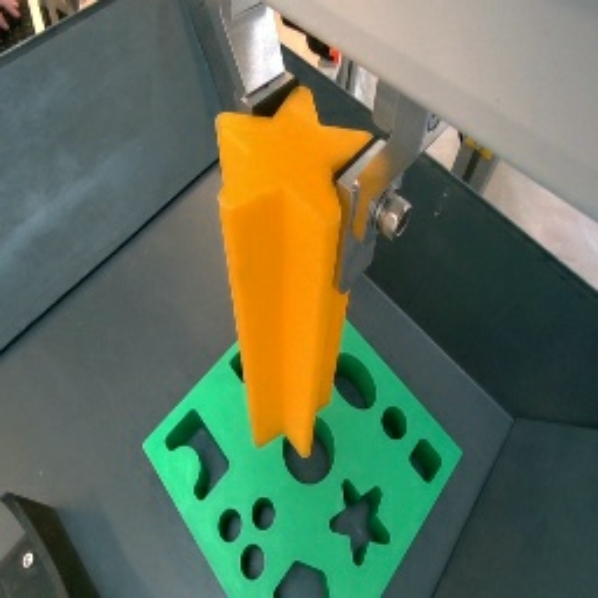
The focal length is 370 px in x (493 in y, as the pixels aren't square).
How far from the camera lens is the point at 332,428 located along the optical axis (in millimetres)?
372

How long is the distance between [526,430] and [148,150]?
21.96 inches

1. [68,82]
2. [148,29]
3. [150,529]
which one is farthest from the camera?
[148,29]

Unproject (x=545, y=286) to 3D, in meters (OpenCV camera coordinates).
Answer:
(0.248, -0.009, 0.354)

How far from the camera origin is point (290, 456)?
0.41m

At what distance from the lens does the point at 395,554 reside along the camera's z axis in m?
0.33

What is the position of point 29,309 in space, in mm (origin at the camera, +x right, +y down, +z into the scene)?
(-332, 10, 455)

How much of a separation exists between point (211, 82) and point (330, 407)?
1.383 ft

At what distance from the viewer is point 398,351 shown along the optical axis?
461mm

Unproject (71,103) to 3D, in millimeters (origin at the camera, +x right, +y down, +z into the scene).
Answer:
(-289, -191, 472)

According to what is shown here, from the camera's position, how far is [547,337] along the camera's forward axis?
1.210 ft

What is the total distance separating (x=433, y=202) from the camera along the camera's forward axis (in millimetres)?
404

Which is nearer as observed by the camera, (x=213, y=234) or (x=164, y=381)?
(x=164, y=381)

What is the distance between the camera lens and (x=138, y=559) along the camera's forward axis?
367 mm

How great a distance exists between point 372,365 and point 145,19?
475 mm

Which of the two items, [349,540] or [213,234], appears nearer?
[349,540]

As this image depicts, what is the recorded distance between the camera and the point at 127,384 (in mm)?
437

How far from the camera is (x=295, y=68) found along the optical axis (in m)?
0.46

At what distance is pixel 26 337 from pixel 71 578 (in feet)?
0.80

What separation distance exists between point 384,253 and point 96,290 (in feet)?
1.26

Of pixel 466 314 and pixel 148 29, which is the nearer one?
pixel 466 314

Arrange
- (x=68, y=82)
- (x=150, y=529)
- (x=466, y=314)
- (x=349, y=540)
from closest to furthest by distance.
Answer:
(x=349, y=540) → (x=150, y=529) → (x=466, y=314) → (x=68, y=82)

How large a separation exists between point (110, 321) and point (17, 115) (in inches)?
8.60
